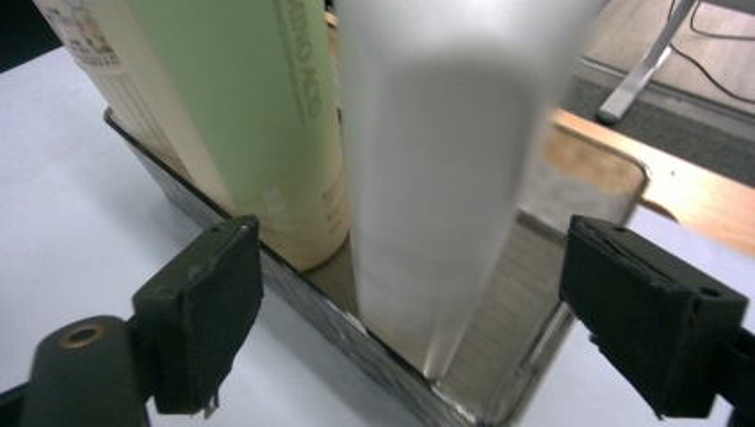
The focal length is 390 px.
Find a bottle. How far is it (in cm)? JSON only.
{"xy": [227, 61], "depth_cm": 12.2}
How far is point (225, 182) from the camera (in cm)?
16.7
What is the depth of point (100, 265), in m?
0.25
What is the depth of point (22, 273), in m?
0.25
